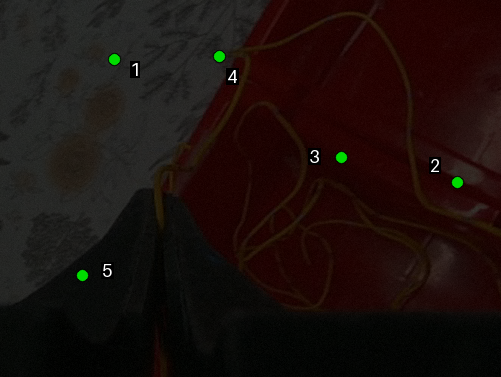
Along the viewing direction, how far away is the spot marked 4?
35.1 cm
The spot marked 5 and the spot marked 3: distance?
16.4 cm
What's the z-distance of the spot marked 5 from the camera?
8.9 cm
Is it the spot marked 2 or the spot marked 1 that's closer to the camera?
the spot marked 2
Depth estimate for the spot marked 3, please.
23.9 cm
